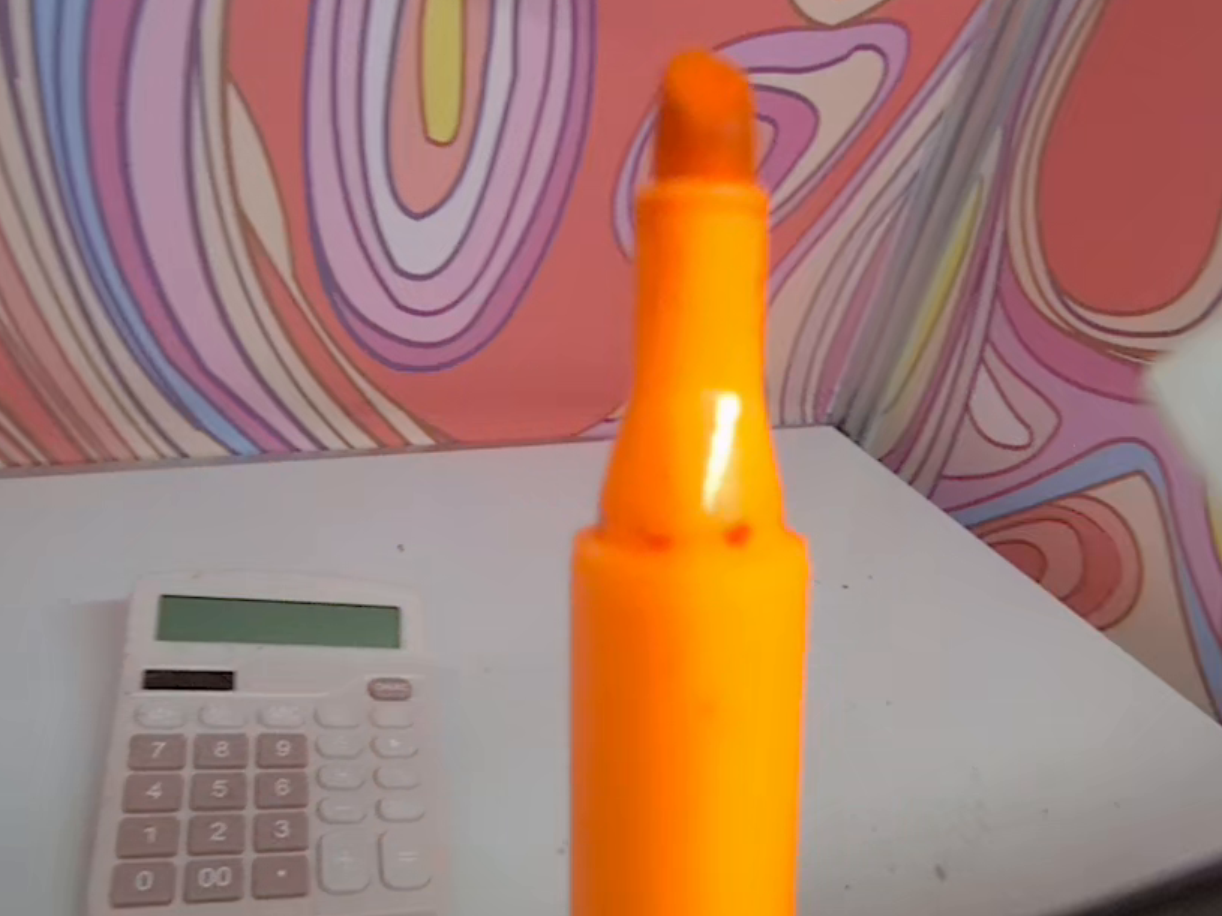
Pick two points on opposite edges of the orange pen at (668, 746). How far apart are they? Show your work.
Physical span ≈ 1.6 cm
Edge pixels: (572, 746), (803, 748)
Span in the image = √((803 − 572)² + (748 − 746)²) = 231 px
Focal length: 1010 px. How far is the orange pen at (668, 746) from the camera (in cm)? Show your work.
Depth = focal length × physical span ÷ span in the image = 1010 × 1.6 ÷ 231 = 7.0 cm
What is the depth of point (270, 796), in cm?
37.2
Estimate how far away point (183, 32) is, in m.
0.50
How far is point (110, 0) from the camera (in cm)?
47.1
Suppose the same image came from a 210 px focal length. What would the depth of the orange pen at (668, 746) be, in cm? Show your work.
Depth = focal length × physical span ÷ span in the image = 210 × 1.6 ÷ 231 = 1.5 cm
